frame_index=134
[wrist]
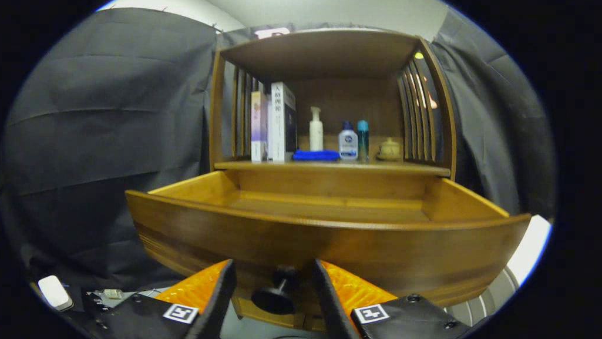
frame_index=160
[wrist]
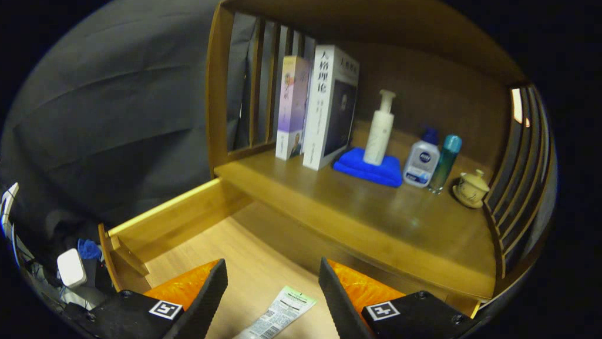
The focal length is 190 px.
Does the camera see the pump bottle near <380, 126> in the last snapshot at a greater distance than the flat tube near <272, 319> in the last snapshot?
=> yes
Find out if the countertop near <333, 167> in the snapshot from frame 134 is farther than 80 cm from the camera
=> no
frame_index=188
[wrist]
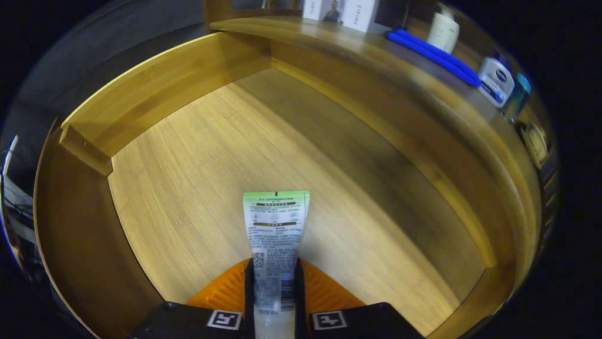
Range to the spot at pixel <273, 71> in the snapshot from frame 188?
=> 26.0 cm
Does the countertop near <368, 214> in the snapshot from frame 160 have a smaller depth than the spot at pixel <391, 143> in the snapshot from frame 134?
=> yes
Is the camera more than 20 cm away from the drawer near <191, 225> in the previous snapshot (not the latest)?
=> yes
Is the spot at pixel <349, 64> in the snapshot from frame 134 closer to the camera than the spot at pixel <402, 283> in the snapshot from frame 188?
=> no
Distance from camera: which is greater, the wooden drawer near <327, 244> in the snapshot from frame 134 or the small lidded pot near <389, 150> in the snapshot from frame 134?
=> the small lidded pot
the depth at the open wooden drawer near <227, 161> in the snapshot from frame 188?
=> 17.3 cm
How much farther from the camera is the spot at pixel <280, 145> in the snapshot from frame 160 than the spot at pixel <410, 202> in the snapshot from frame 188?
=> 21.2 cm
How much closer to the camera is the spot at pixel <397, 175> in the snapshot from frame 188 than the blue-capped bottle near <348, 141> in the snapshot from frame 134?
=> 40.1 cm
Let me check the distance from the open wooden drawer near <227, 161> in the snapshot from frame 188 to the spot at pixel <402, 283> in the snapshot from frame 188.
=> 21.4 cm
